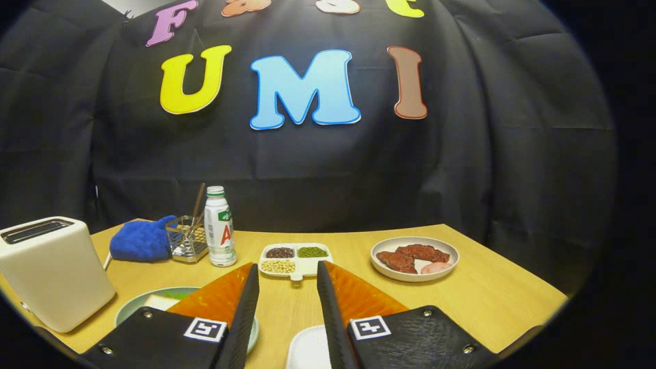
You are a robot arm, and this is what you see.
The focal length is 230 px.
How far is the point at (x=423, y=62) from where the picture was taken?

64.6 cm.

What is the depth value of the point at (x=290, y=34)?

62.4 cm.

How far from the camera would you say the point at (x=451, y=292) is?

32.9 cm.

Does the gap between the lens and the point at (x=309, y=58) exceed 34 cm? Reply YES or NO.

YES.

